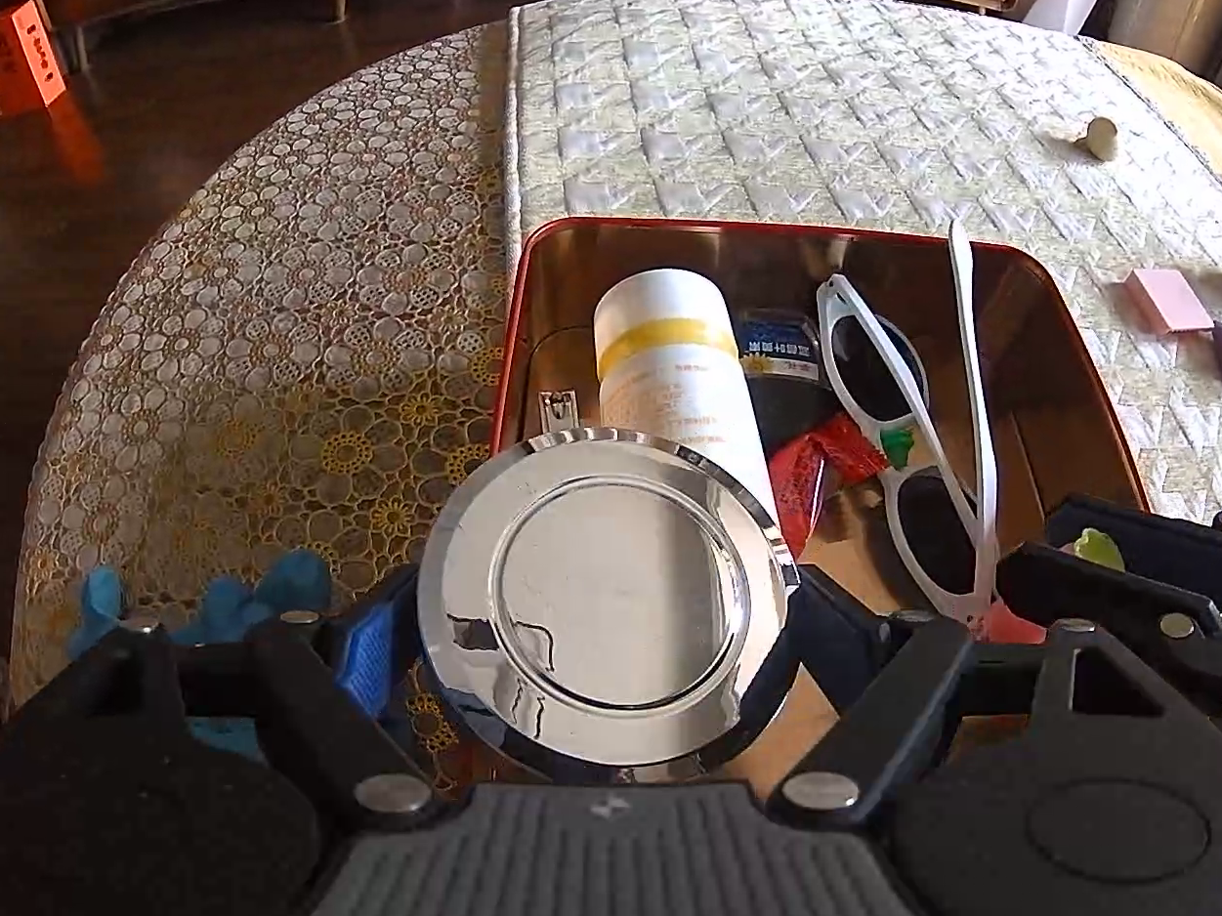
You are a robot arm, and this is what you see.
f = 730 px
Prompt: the round silver tin at (607, 591) how wide
Measure in meters. A rough figure will do. Format: JSON
Response: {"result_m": 0.06}

Prompt: Which of the white bottle at (672, 380) and the round silver tin at (607, 591) is the camera farther from? Format: JSON
Response: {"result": "white bottle"}

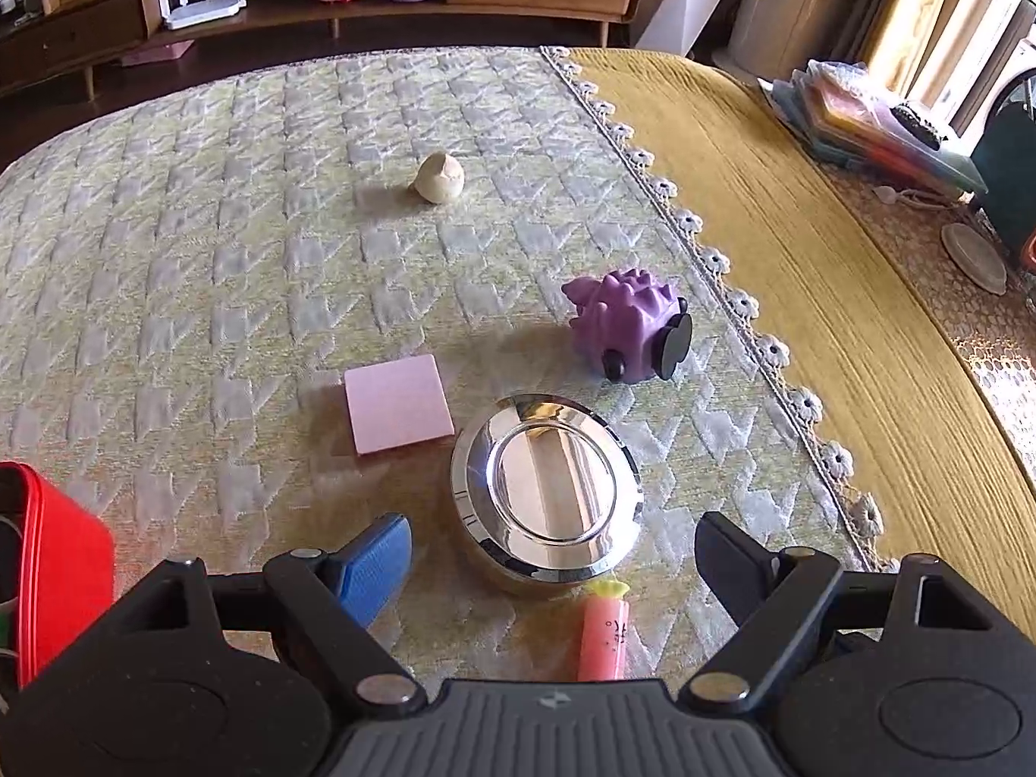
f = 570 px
Prompt: the pink square block at (397, 402) how wide
Measure in meters. A rough figure will do. Format: JSON
Response: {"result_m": 0.04}

Prompt: Which of the pink square block at (397, 402) and the ribbed mustard cloth at (907, 409) is the camera farther from? Format: JSON
Response: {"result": "ribbed mustard cloth"}

